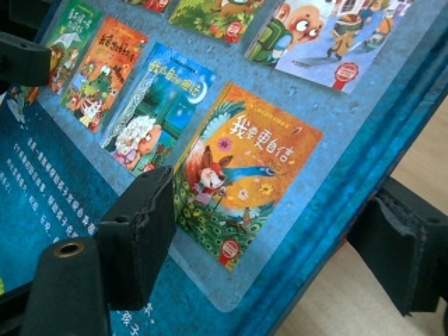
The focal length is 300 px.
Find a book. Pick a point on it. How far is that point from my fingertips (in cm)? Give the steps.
Where the fingertips would meet: at (259, 191), depth ≈ 11.2 cm
Book: at (254, 143), depth ≈ 9.0 cm
Ahead = object depth - fingertip depth = 9.0 - 11.2 = -2.2 cm
Right of the fingertips ≈ -0.3 cm
Down from the fingertips ≈ -1.6 cm
Distance = √(ahead² + right² + down²) = √((-2.2)² + (-0.3)² + (-1.6)²) = 2.7 cm
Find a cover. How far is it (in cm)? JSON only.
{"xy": [45, 181], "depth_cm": 16.1}
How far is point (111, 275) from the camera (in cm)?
6.8
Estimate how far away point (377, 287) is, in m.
0.184
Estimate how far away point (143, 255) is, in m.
0.071
